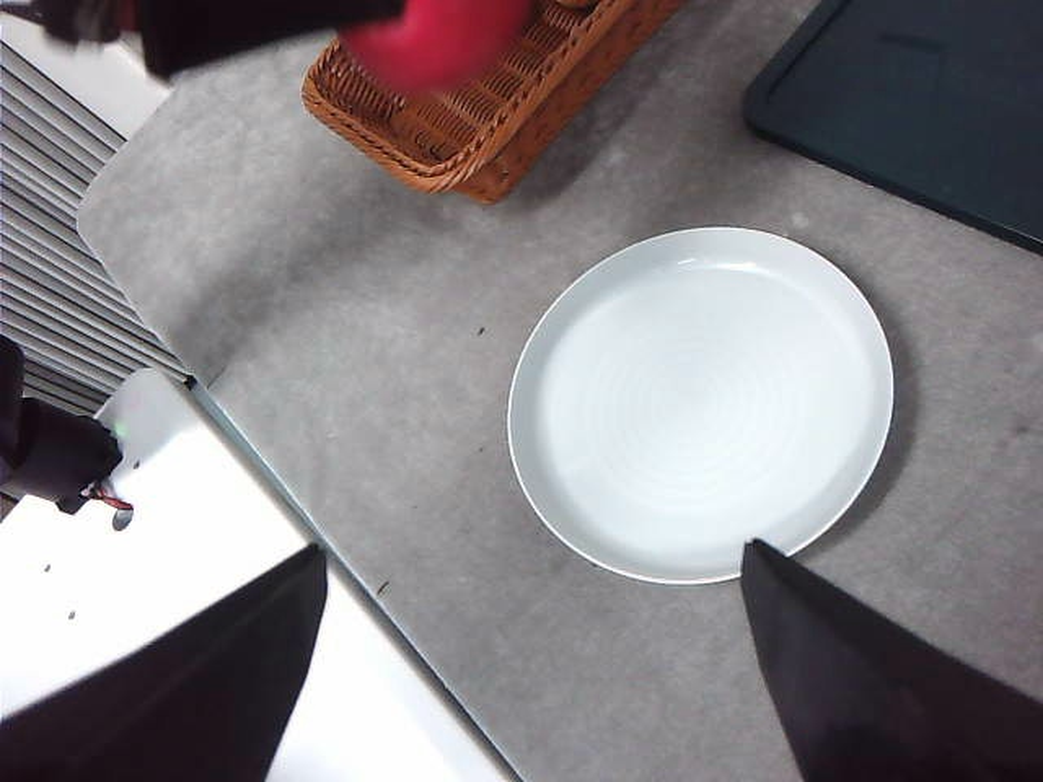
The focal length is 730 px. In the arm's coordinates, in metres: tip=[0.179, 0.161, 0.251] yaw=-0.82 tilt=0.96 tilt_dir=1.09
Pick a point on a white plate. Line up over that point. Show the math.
White plate: at (701, 406)
Where the gripper would land: (770, 709)
Error right in the image ≈ -0.011 m
Error up in the image ≈ 0.138 m
Image right, in the arm's axes = (cos(yaw), sin(yaw)) = (cos(-0.82), sin(-0.82)) = (0.682, -0.731)
Image up, in the arm's axes = (-sin(yaw), cos(yaw)) = (0.731, 0.682)
Move = error right × image right + error up × image up = -0.011 × (0.682, -0.731) + 0.138 × (0.731, 0.682) = (0.093, 0.102) m
New position = tip + move = (0.179, 0.161) + (0.093, 0.102) = (0.272, 0.263) m
Length of the move = √(0.093² + 0.102²) = 0.138 m
Lined up before moving (within 0.02 m)? 0.138 ≥ 0.02, so no
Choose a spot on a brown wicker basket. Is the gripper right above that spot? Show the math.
Brown wicker basket: at (580, 44)
Where the gripper would land: (770, 709)
Error right in the image ≈ -0.040 m
Error up in the image ≈ 0.337 m
Image right, in the arm's axes = (cos(yaw), sin(yaw)) = (cos(-0.82), sin(-0.82)) = (0.682, -0.731)
Image up, in the arm's axes = (-sin(yaw), cos(yaw)) = (0.731, 0.682)
Move = error right × image right + error up × image up = -0.040 × (0.682, -0.731) + 0.337 × (0.731, 0.682) = (0.219, 0.259) m
New position = tip + move = (0.179, 0.161) + (0.219, 0.259) = (0.398, 0.420) m
Length of the move = √(0.219² + 0.259²) = 0.339 m
Lined up (within 0.02 m)? 0.339 ≥ 0.02, so no
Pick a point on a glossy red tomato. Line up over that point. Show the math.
Glossy red tomato: at (444, 41)
Where the gripper would land: (770, 709)
Error right in the image ≈ -0.042 m
Error up in the image ≈ 0.182 m
Image right, in the arm's axes = (cos(yaw), sin(yaw)) = (cos(-0.82), sin(-0.82)) = (0.682, -0.731)
Image up, in the arm's axes = (-sin(yaw), cos(yaw)) = (0.731, 0.682)
Move = error right × image right + error up × image up = -0.042 × (0.682, -0.731) + 0.182 × (0.731, 0.682) = (0.104, 0.155) m
New position = tip + move = (0.179, 0.161) + (0.104, 0.155) = (0.283, 0.316) m
Length of the move = √(0.104² + 0.155²) = 0.187 m
Lined up before moving (within 0.02 m)? 0.187 ≥ 0.02, so no
